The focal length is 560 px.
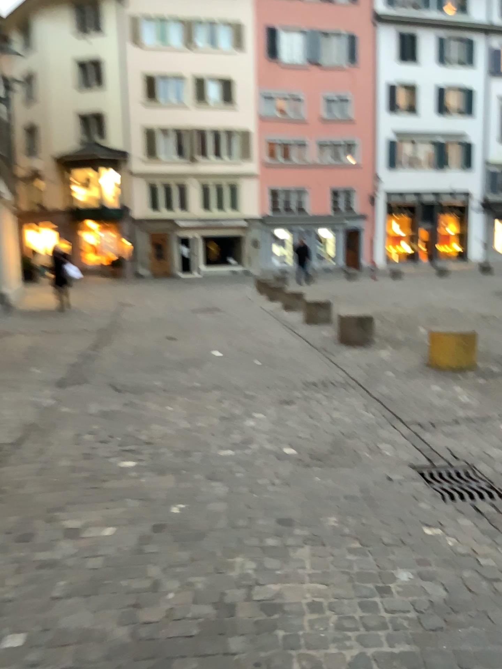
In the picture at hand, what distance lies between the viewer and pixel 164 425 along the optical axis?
163 inches

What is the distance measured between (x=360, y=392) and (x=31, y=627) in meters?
3.39

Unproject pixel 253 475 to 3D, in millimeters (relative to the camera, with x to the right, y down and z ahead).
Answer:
(22, 863, 3238)

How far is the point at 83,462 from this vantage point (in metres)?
3.54

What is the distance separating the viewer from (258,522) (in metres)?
2.67

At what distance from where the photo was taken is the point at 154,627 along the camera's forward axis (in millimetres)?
1944

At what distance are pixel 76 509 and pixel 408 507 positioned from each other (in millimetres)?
1712

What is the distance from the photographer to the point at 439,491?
3.02 meters

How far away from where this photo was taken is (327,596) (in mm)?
2096

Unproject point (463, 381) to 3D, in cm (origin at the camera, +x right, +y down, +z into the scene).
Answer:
(190, 49, 498)

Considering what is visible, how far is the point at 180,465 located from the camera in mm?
3420

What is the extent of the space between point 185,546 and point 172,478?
0.77 meters

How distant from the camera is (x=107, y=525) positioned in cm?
272

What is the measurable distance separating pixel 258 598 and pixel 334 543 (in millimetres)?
521

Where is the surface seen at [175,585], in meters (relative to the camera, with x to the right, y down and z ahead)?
(-0.29, 1.02, 2.19)

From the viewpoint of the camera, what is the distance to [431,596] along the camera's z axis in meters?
2.09
